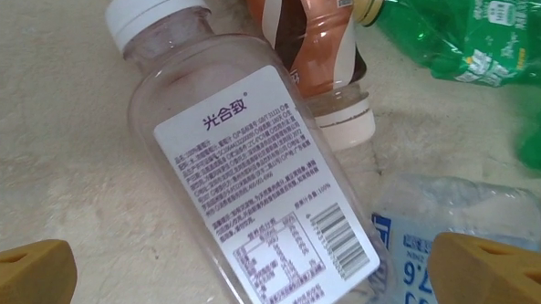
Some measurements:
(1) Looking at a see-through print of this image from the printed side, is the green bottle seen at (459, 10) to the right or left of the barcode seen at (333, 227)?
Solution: right
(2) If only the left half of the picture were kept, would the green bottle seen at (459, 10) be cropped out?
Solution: yes
